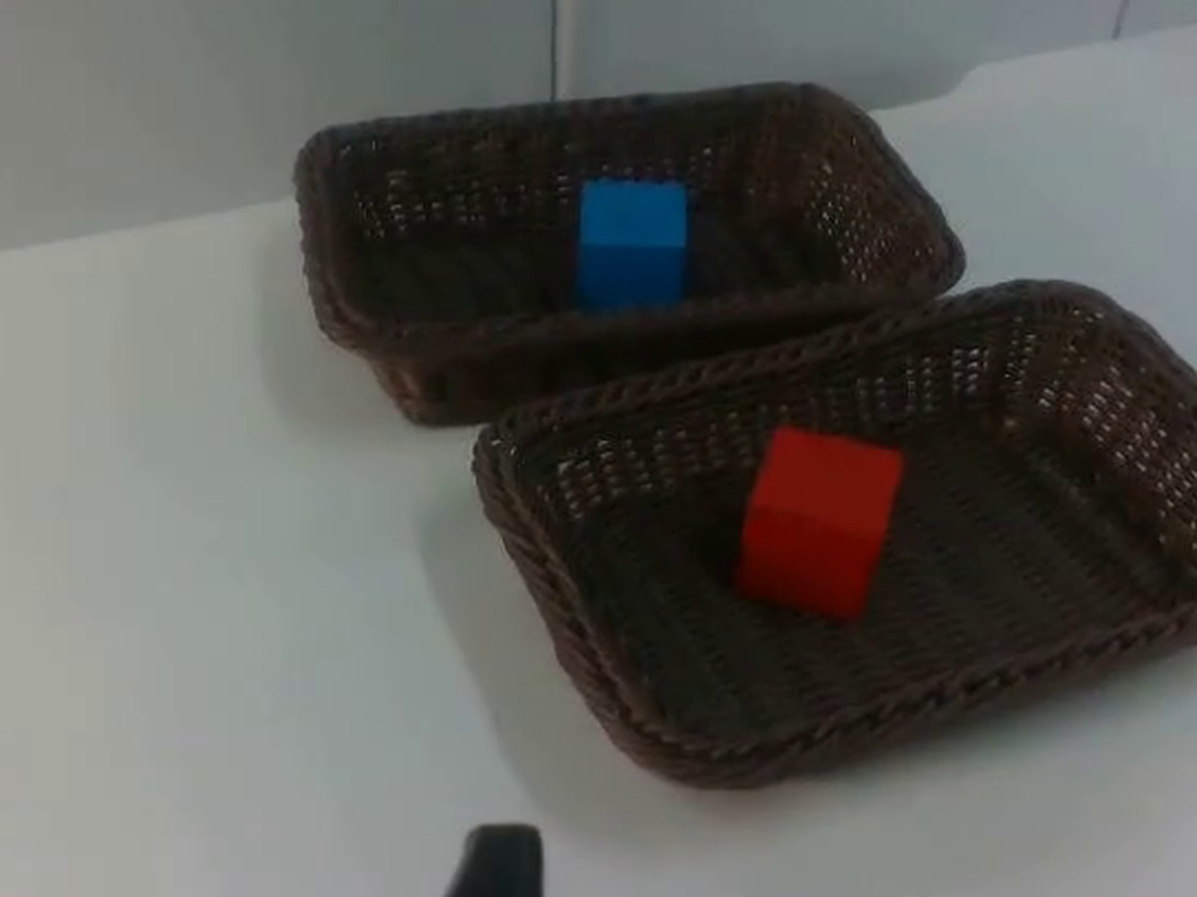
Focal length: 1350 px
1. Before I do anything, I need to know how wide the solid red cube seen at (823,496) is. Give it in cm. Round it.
5 cm
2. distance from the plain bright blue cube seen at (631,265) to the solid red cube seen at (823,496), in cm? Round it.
17 cm
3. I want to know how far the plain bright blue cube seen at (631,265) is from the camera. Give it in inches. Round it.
25 in
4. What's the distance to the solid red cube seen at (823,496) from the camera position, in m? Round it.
0.51 m
